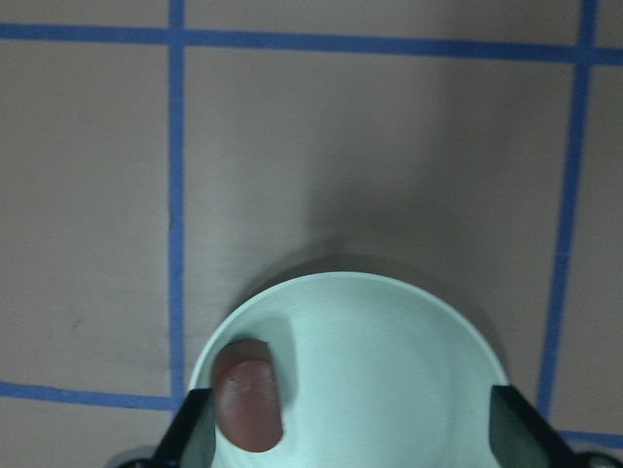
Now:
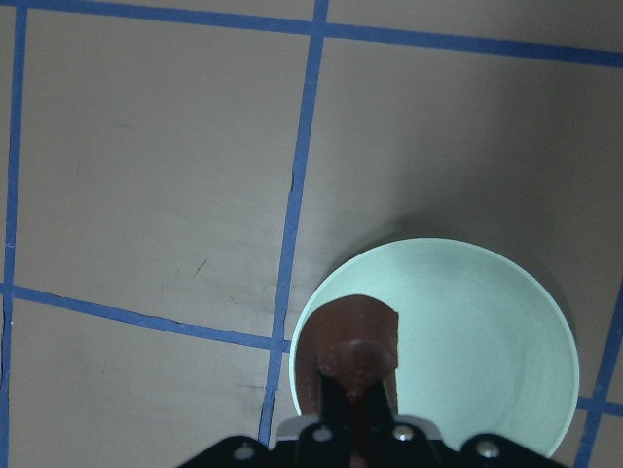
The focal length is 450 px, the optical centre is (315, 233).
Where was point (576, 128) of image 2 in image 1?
[481, 129]
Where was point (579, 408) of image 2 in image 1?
hidden
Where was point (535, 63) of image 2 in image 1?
[429, 59]
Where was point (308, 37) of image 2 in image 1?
[166, 47]
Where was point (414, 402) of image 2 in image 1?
[337, 450]
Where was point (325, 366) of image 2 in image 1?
moved
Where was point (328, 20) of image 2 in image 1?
[186, 27]
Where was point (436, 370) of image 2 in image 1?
[357, 414]
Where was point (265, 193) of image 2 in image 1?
[140, 233]
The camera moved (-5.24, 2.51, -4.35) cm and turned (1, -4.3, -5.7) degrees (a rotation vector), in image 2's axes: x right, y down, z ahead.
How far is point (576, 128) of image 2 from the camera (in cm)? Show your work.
In image 1: (481, 129)
Lens distortion: small
Without the rotation = (481, 129) rotated by (-1, 4.3, 5.7) degrees = (529, 153)
Shift in x = 529 - 576 = -47 px
Pixels from centre = 529 - 315 = 214 px
Depth = (focal length × move right - pixels from centre × move ahead) / shift = (450 × (-5.24) - 214 × (-4.35)) / (-47) = (-2358 - (-930.9)) / (-47) = -1427.1 / (-47) = 30.4 cm
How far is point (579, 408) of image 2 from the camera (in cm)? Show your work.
In image 1: hidden, so can't triangulate
Estimated depth ≈ 32.8 cm
